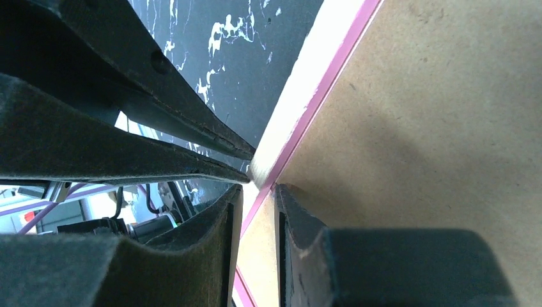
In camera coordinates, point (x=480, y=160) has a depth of 77 millimetres.
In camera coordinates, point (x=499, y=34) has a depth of 69 millimetres.
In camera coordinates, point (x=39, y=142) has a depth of 66 millimetres.
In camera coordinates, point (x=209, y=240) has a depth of 75 millimetres.
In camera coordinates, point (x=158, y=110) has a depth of 107 millimetres.
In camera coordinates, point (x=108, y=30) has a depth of 77 millimetres.
